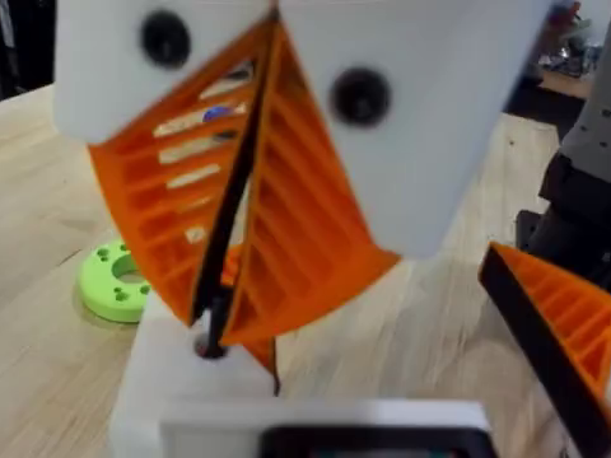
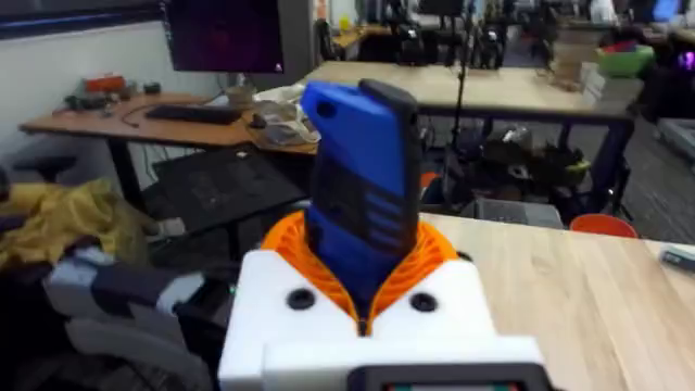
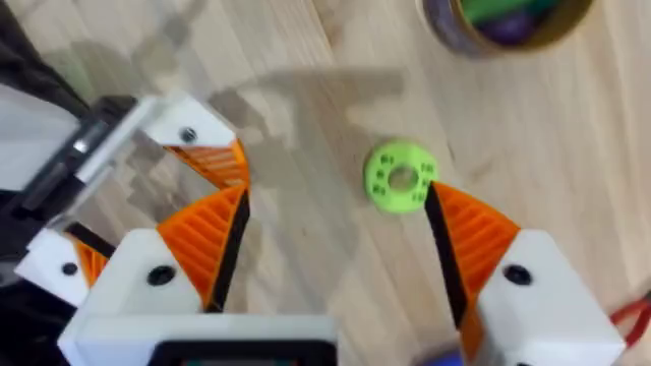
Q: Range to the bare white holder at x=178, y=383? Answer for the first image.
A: Depth: 115 millimetres.
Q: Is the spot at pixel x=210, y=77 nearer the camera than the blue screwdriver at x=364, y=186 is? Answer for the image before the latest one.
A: no
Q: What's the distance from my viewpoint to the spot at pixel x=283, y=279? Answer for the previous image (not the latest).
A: 152 millimetres or so.
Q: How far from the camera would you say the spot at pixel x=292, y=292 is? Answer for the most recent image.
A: About 494 millimetres from the camera.
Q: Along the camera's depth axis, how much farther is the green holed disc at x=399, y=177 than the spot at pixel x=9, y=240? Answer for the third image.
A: It's 220 millimetres farther away.
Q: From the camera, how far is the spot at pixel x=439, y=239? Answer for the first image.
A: About 116 millimetres.
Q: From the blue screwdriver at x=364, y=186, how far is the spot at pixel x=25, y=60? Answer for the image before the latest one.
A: That's roughly 2107 millimetres.
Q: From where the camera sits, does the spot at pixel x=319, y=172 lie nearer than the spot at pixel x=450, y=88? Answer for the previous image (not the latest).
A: yes
